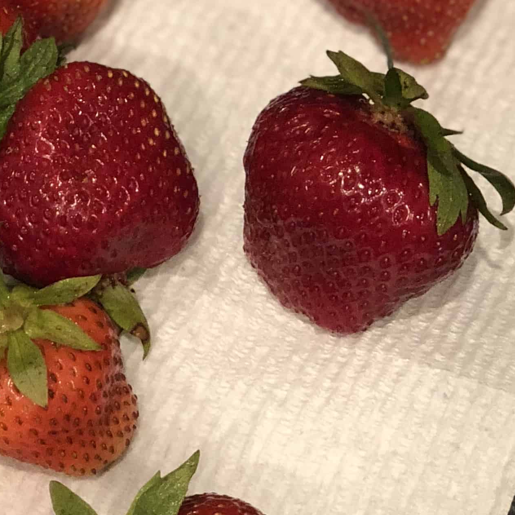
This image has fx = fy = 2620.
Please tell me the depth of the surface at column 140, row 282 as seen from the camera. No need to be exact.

39 cm

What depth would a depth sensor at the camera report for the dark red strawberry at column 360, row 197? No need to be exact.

37 cm

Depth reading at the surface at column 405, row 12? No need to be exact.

41 cm

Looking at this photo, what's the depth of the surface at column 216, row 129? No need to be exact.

41 cm

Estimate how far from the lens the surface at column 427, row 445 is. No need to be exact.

38 cm

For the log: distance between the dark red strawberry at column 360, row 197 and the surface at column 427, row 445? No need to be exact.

4 cm

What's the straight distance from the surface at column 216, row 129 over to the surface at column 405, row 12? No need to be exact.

3 cm

